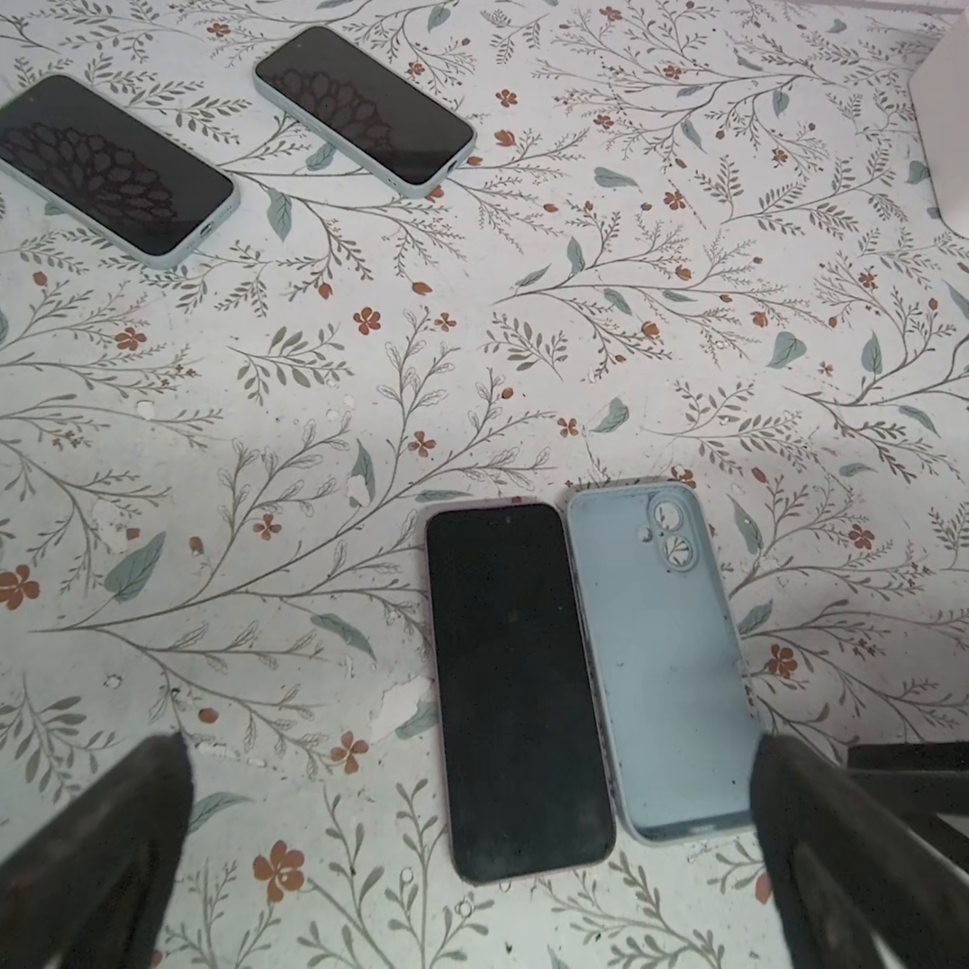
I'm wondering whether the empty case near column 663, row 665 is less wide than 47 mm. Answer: No
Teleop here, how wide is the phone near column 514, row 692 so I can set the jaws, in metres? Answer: 0.071 m
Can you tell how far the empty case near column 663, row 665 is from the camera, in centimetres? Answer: 29.5 cm
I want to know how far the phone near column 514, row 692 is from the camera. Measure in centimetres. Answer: 27.5 cm
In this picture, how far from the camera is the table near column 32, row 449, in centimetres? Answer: 29.7 cm
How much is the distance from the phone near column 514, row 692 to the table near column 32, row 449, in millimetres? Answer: 256 mm
